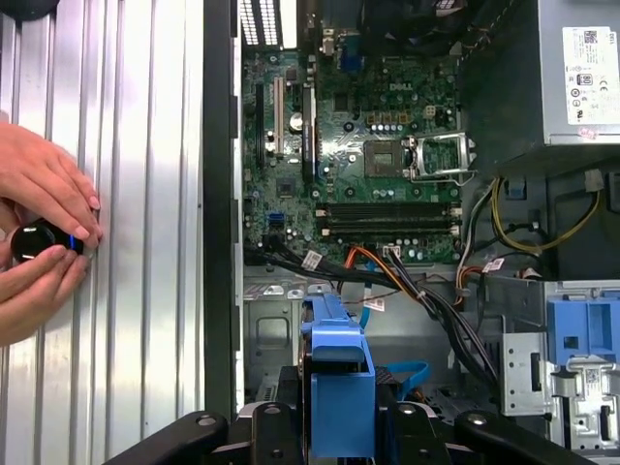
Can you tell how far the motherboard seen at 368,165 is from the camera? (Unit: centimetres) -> Around 43.9 centimetres.
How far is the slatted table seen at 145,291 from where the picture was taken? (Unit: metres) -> Around 0.445 metres.
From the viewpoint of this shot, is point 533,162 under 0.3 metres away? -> No.
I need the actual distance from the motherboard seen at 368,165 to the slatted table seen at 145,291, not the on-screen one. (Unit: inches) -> Around 11.6 inches.
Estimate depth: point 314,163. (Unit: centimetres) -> Around 42.4 centimetres.
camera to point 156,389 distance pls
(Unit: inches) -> Around 17.3 inches.
